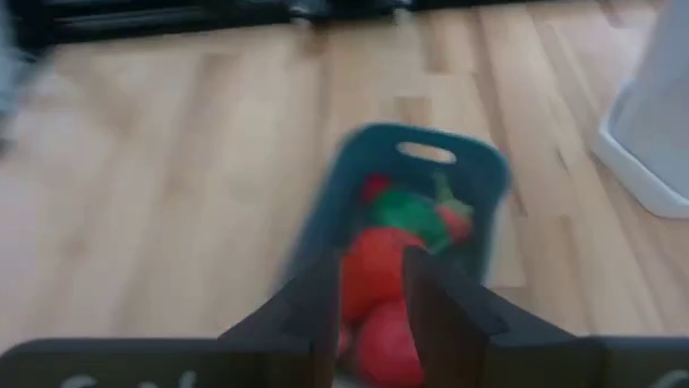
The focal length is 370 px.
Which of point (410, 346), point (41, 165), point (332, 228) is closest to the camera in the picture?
point (410, 346)

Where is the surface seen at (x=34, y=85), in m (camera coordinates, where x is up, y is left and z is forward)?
(0.120, 0.342, 0.401)

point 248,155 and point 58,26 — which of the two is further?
point 58,26

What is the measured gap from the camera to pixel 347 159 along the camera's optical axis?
0.24m

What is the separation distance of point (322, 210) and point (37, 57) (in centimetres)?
43.1

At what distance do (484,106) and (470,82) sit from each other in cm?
3.2

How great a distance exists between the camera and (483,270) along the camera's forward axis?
202 millimetres

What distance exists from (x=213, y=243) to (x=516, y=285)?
0.21 metres

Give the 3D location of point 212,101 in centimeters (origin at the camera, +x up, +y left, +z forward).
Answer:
(9.0, 12.8, 35.6)

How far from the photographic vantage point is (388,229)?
0.634 ft

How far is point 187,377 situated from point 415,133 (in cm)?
21.6

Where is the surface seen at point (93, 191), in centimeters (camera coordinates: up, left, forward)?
(0.2, 21.4, 31.0)

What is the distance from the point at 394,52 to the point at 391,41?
0.059 feet

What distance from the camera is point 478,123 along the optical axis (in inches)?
12.17

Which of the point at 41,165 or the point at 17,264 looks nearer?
the point at 17,264

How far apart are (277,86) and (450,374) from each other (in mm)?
330

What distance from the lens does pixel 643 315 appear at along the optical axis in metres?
0.22

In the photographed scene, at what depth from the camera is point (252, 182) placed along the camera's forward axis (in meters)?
0.30

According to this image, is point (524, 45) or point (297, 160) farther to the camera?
point (524, 45)

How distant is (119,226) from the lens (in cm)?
28.7

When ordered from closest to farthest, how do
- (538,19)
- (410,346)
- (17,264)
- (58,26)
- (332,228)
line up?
(410,346) < (332,228) < (17,264) < (538,19) < (58,26)

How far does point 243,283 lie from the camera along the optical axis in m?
0.25

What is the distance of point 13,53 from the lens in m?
0.39
